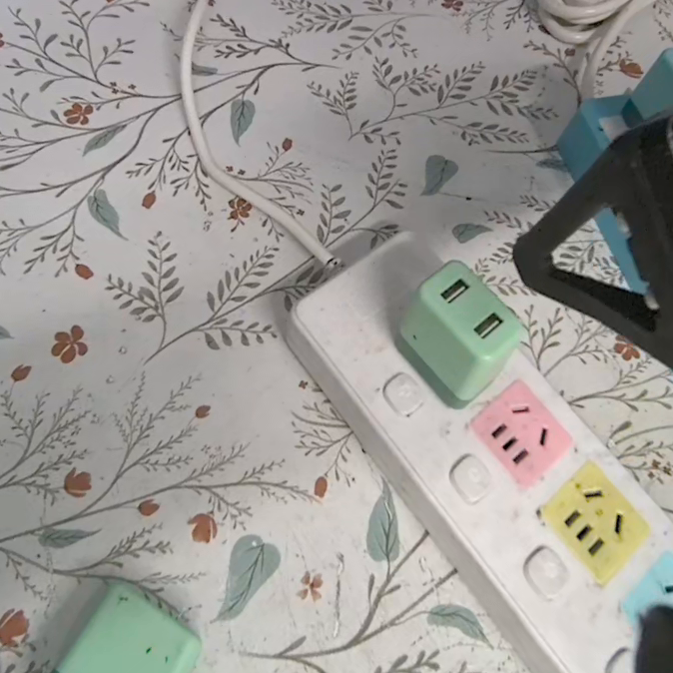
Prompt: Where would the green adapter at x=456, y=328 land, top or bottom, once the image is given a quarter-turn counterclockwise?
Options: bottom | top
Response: top

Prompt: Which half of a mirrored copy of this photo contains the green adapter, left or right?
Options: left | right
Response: left

